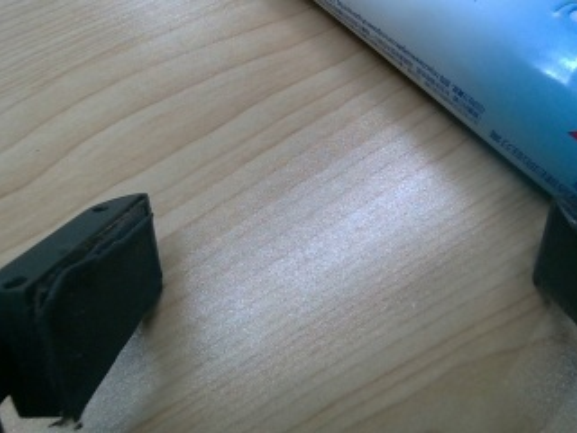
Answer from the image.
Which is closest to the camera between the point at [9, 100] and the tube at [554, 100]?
The tube at [554, 100].
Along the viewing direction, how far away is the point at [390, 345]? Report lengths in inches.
4 inches.
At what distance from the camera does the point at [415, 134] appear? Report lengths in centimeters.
11 centimeters.
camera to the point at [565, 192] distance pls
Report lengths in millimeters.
88 millimeters.
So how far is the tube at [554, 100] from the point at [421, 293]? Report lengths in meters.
0.05 meters.
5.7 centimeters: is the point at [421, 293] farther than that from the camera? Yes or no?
Yes.
